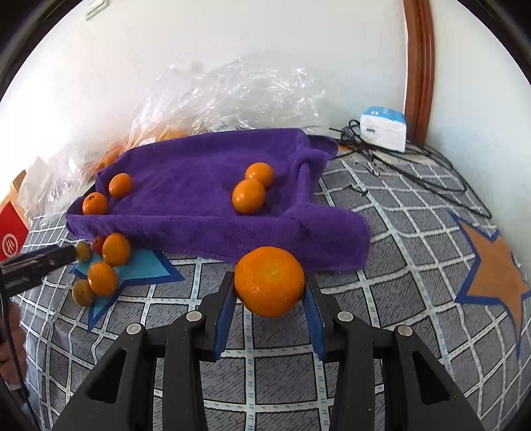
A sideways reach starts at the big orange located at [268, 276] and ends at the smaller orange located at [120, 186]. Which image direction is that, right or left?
Left.
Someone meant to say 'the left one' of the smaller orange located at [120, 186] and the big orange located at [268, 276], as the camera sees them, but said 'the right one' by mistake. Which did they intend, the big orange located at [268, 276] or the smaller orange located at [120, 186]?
The smaller orange.
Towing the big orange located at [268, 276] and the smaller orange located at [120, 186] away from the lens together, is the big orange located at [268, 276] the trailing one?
Yes.
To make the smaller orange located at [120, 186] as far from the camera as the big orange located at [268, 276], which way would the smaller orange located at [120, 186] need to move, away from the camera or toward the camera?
Toward the camera.
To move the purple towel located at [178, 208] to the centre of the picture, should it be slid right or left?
Right.
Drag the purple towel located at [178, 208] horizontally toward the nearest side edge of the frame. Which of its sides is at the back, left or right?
Right.
